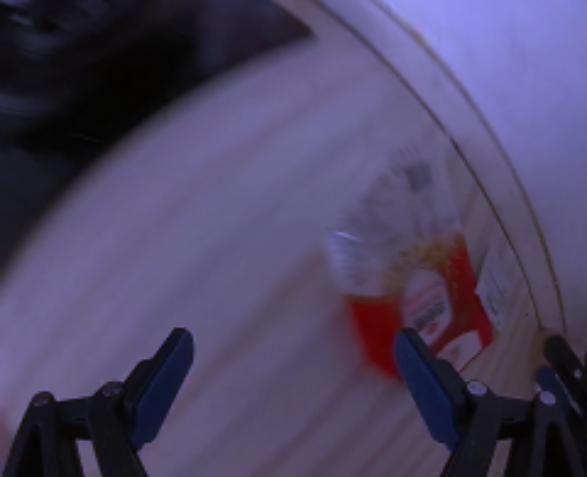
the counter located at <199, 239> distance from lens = 22 cm
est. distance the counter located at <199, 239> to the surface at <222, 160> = 7 cm
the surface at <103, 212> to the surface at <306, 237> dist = 18 cm
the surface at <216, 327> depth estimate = 21 cm
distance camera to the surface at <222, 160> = 23 cm
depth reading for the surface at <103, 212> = 19 cm
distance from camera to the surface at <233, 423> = 19 cm
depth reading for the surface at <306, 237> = 25 cm
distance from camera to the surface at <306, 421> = 21 cm
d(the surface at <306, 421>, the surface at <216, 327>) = 12 cm
